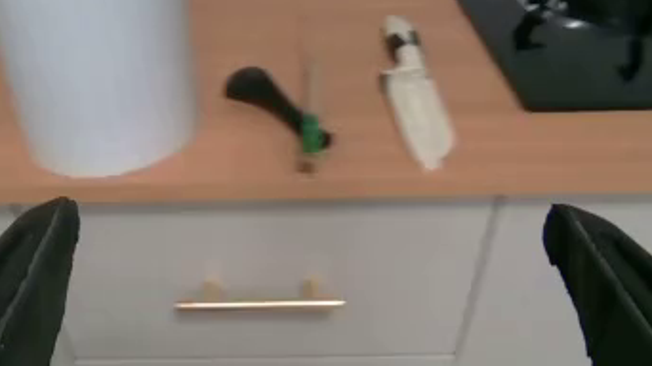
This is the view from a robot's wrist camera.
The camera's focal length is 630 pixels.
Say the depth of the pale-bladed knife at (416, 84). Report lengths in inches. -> about 21.8 in
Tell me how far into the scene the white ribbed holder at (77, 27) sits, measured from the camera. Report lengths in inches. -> about 15.3 in
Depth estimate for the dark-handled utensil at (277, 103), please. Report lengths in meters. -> about 0.513 m
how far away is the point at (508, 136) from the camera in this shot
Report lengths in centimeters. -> about 51.7 cm
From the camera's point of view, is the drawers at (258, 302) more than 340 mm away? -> yes
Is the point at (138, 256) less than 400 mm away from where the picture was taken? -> no
